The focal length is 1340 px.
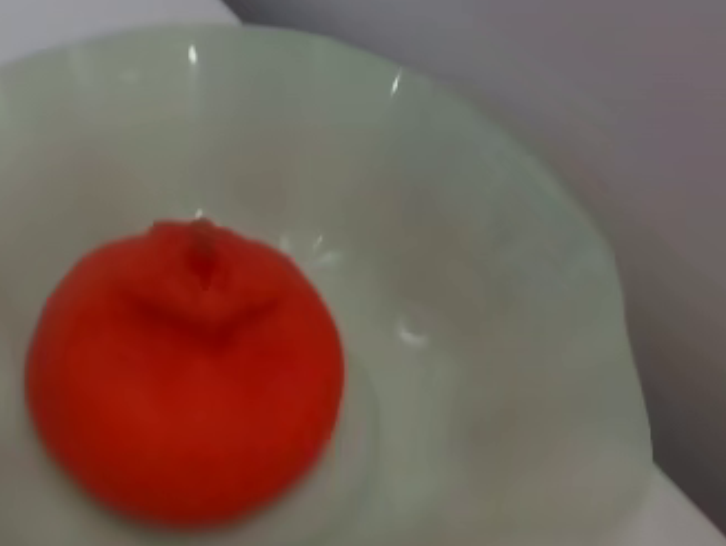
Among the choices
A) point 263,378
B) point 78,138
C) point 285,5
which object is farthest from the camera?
point 285,5

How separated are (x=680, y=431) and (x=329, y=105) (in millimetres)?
156

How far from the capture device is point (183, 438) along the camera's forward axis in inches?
13.33

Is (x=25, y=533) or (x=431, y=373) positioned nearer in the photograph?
(x=25, y=533)

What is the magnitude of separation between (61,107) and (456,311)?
131mm

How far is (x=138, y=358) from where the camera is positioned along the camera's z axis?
338mm

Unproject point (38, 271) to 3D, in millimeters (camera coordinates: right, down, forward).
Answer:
(-94, 0, 390)

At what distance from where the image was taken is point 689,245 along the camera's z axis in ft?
1.305

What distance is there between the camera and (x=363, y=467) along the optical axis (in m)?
0.385

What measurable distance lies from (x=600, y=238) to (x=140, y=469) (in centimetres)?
14.6

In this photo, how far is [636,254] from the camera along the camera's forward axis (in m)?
0.417

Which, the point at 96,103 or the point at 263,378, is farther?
the point at 96,103

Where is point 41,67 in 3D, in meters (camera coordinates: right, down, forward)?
(-0.093, -0.059, 0.388)

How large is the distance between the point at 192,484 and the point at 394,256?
0.108 m

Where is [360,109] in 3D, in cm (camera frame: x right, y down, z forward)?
(-0.1, -5.0, 41.1)

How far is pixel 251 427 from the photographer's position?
0.344 meters

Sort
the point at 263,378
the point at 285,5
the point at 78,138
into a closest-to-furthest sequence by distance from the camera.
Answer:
1. the point at 263,378
2. the point at 78,138
3. the point at 285,5

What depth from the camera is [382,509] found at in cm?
37.9

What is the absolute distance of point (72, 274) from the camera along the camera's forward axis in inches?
14.02

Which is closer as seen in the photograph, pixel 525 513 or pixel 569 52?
pixel 525 513

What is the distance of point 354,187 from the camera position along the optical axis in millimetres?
416

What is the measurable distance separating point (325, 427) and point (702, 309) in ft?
0.405

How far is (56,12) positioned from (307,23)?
91mm
